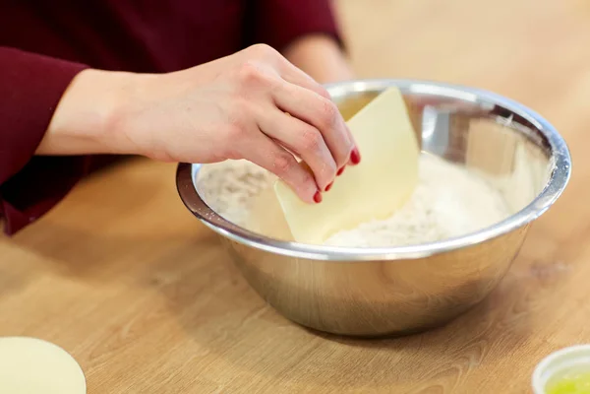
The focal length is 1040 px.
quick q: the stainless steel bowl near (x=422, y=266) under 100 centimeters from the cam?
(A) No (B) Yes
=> (B) Yes
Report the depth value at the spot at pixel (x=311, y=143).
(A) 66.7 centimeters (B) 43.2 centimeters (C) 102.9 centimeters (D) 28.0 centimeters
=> (A) 66.7 centimeters
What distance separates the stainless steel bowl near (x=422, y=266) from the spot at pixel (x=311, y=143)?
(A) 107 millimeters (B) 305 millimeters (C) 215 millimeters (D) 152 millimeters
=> (A) 107 millimeters
